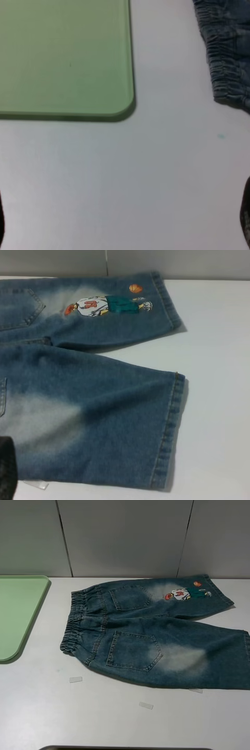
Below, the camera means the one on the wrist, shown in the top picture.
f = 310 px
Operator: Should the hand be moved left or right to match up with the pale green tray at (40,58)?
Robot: left
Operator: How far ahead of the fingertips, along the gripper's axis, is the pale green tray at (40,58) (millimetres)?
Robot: 280 millimetres
